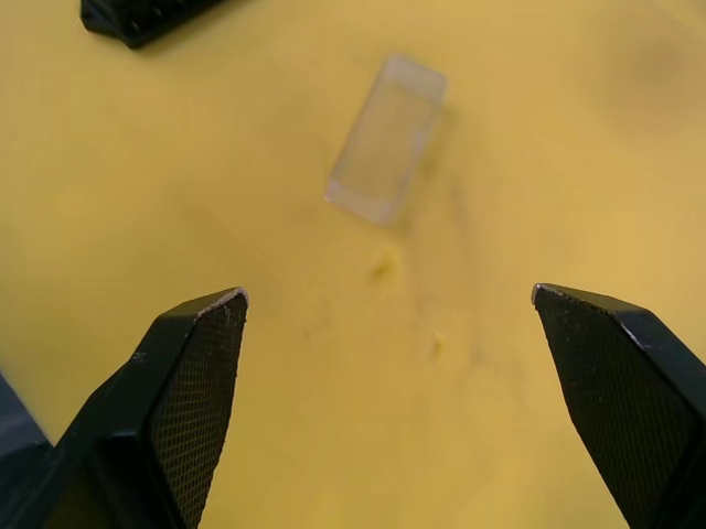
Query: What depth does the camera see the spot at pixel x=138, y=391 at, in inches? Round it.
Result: I'd say 2 in.
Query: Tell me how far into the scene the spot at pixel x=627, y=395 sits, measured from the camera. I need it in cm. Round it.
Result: Close to 7 cm.
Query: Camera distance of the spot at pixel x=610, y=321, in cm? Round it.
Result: 7 cm, roughly.
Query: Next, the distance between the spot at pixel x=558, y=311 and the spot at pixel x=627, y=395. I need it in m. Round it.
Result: Around 0.03 m.
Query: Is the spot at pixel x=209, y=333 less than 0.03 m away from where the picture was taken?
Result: No.
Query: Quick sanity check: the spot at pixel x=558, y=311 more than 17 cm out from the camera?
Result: No.
